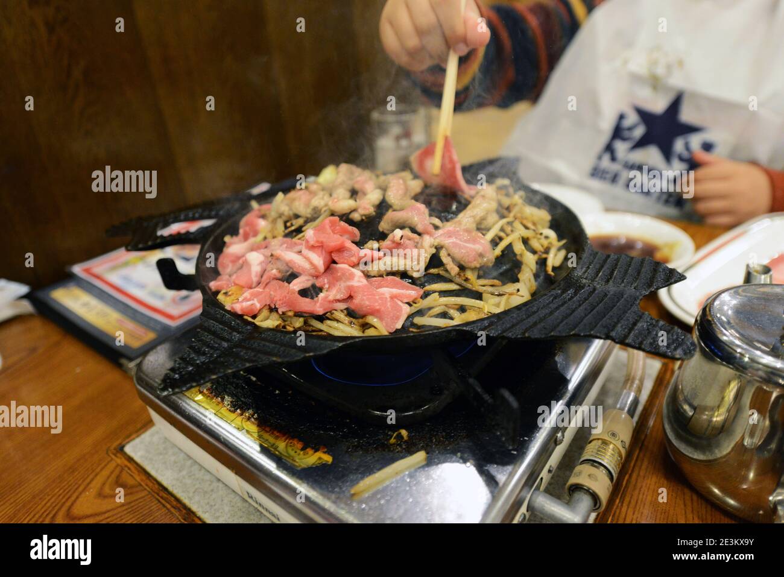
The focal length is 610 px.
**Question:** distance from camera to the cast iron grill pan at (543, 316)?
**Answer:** About 38.7 centimetres.

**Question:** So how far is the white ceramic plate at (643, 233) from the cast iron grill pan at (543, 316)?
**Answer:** About 45.5 centimetres.

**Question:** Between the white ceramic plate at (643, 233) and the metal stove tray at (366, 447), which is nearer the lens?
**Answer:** The metal stove tray.

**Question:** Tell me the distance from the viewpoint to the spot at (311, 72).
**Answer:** About 85.5 centimetres.

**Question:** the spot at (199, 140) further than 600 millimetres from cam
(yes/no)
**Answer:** Yes.

